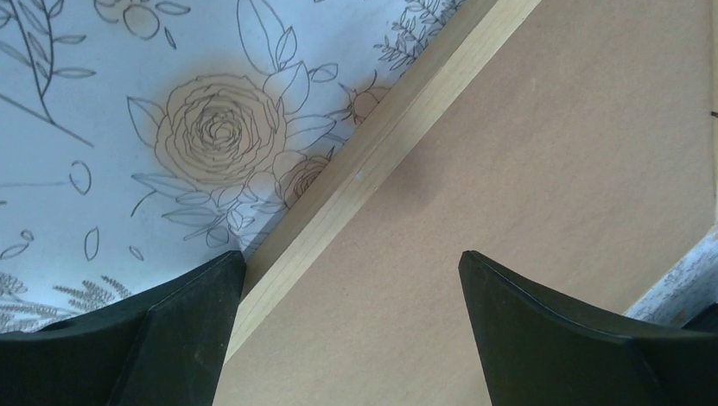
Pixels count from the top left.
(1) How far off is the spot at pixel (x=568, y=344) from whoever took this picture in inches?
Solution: I'd estimate 2.9 in.
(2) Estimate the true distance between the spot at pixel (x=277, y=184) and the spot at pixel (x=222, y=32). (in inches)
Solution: The distance is about 2.2 in.
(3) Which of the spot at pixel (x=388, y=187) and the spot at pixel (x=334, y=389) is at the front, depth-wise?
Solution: That's the spot at pixel (x=388, y=187).
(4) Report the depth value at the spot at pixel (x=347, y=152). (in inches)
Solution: 5.7 in from the camera.
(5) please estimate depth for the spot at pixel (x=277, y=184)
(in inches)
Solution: Maybe 5.6 in.
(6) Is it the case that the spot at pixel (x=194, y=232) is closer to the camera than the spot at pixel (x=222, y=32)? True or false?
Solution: False.
